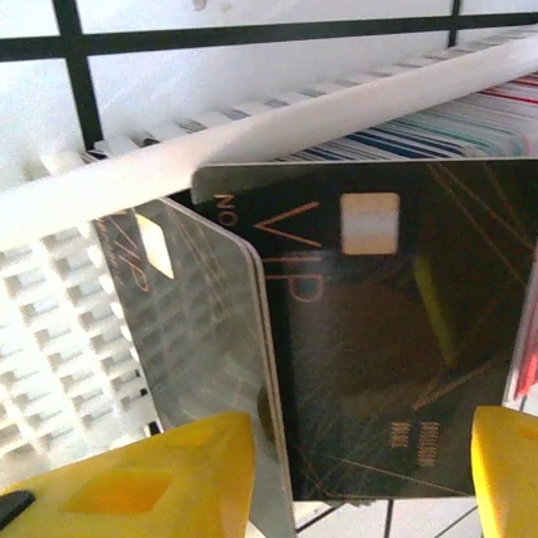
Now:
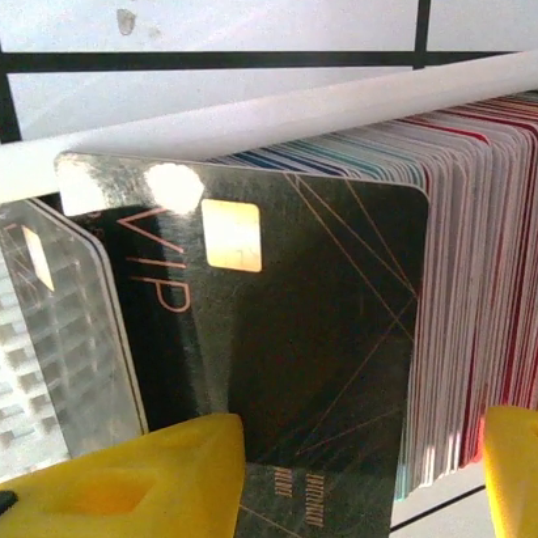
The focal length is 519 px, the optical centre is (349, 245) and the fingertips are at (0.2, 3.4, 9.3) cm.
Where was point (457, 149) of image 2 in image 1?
out of view
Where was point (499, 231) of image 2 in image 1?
out of view
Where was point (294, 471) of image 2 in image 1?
[412, 423]
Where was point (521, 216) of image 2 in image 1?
out of view
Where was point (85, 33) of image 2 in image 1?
[162, 10]
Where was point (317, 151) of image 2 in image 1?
[422, 126]
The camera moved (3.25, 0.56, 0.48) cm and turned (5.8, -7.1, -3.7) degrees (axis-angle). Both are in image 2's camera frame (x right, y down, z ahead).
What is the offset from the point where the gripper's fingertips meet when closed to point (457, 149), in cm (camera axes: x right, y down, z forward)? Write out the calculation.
In image 1: out of view, so can't triangulate
Estimated depth ≈ 9.0 cm
Right of the camera = (x - centre x) · depth / focal length = (457 - 349) · 9.0 / 519 = 1.9 cm
Down from the camera = (y - centre y) · depth / focal length = (149 - 245) · 9.0 / 519 = -1.7 cm
Offset = (right, down, depth) - fingertips = (1.9, -1.7, 9.0) - (0.2, 3.4, 9.3) = (1.7, -5.1, -0.3) cm
Between the fingers? no
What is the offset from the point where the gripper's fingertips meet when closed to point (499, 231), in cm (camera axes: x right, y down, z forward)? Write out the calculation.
In image 1: out of view, so can't triangulate
Estimated depth ≈ 10.0 cm
Right of the camera = (x - centre x) · depth / focal length = (499 - 349) · 10.0 / 519 = 2.9 cm
Down from the camera = (y - centre y) · depth / focal length = (231 - 245) · 10.0 / 519 = -0.3 cm
Offset = (right, down, depth) - fingertips = (2.9, -0.3, 10.0) - (0.2, 3.4, 9.3) = (2.7, -3.7, 0.7) cm
Between the fingers? no
